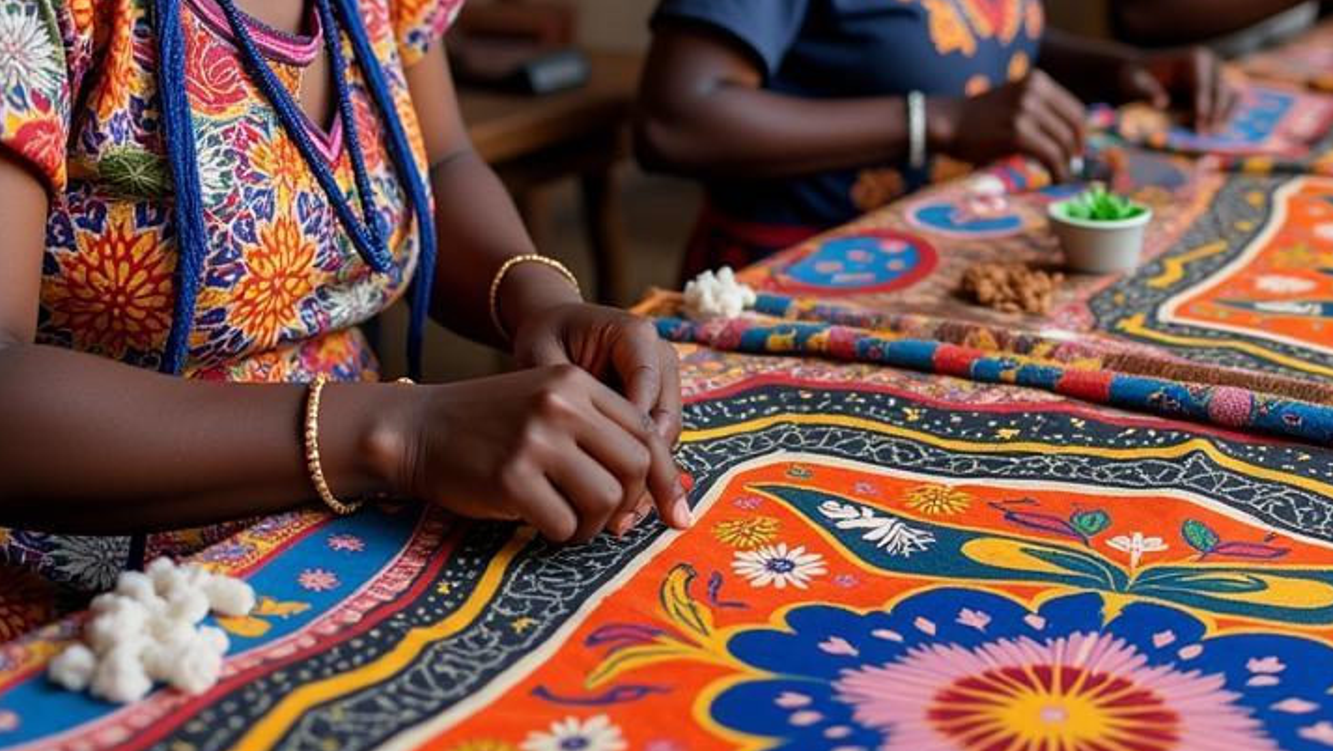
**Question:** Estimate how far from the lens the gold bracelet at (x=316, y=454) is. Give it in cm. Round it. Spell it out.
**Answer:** one hundred forty-one centimetres

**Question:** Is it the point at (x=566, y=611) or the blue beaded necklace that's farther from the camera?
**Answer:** the blue beaded necklace

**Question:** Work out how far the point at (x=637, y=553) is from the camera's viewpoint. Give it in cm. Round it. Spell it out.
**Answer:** one hundred forty centimetres

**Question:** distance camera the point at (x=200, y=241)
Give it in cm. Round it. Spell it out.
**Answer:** one hundred fifty-three centimetres

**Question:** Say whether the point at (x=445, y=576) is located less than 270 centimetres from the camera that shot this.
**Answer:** yes

